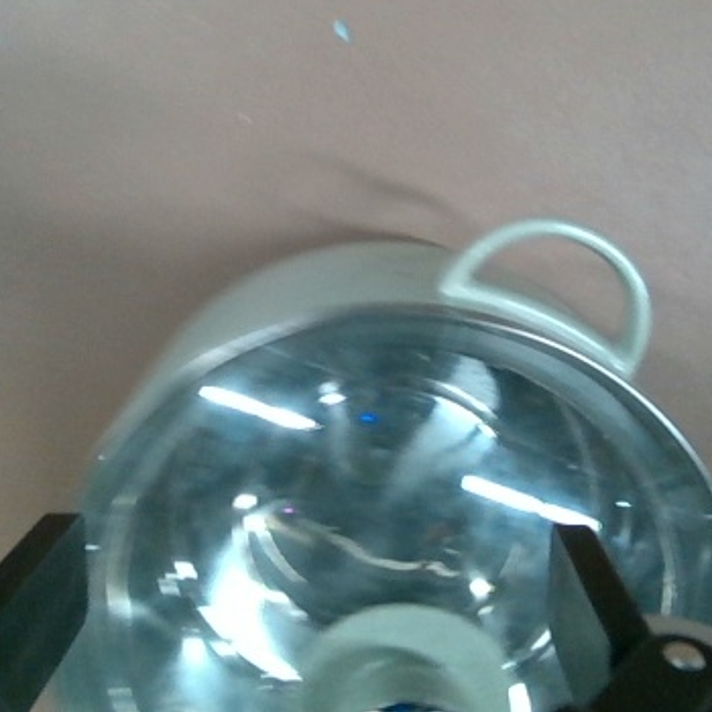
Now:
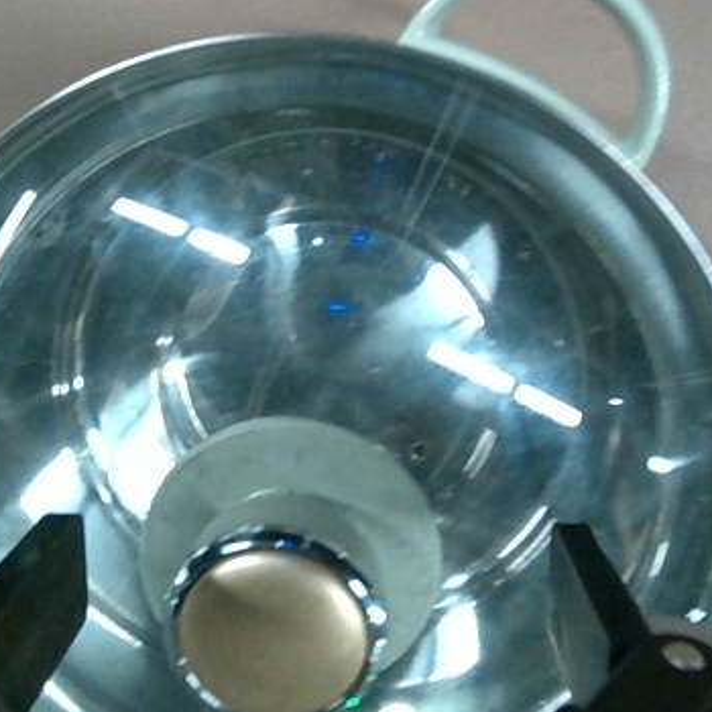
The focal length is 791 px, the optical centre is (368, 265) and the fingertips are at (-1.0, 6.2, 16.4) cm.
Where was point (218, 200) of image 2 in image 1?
[283, 383]
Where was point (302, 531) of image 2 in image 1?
[414, 707]
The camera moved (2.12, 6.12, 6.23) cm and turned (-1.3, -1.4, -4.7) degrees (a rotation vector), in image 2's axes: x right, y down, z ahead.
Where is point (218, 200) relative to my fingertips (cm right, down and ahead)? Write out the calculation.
In image 1: (283, 383)
Lens distortion: small
Corrected for the turn = (283, 383) rotated by (1.3, 1.4, 4.7) degrees = (294, 358)
Shift in y = 358 - 200 = 158 px
Pixels from centre = 358 - 265 = 93 px
Depth = (focal length * move down - pixels from centre * move ahead) / shift = (791 * 6.12 - 93 * 6.23) / 158 = (4840.92 - 579.39) / 158 = 4261.53 / 158 = 27.0 cm
Right of the camera = (x - centre x) * depth / focal length = (218 - 368) * 27.0 / 791 = -5.1 cm
Down from the camera = (y - centre y) * depth / focal length = (200 - 265) * 27.0 / 791 = -2.2 cm
Offset = (right, down, depth) - fingertips = (-5.1, -2.2, 27.0) - (-1.0, 6.2, 16.4) = (-4.1, -8.4, 10.6) cm
Between the fingers? no
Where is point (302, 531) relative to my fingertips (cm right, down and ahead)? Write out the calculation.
In image 1: (414, 707)
Lens distortion: small
Corrected for the turn = (414, 707) rotated by (1.3, 1.4, 4.7) degrees = (397, 687)
Shift in y = 687 - 531 = 156 px
Pixels from centre = 687 - 265 = 422 px
Depth = (focal length * move down - pixels from centre * move ahead) / shift = (791 * 6.12 - 422 * 6.23) / 156 = (4840.92 - 2629.06) / 156 = 2211.86 / 156 = 14.2 cm
Right of the camera = (x - centre x) * depth / focal length = (302 - 368) * 14.2 / 791 = -1.2 cm
Down from the camera = (y - centre y) * depth / focal length = (531 - 265) * 14.2 / 791 = 4.8 cm
Offset = (right, down, depth) - fingertips = (-1.2, 4.8, 14.2) - (-1.0, 6.2, 16.4) = (-0.2, -1.4, -2.2) cm
Between the fingers? maybe
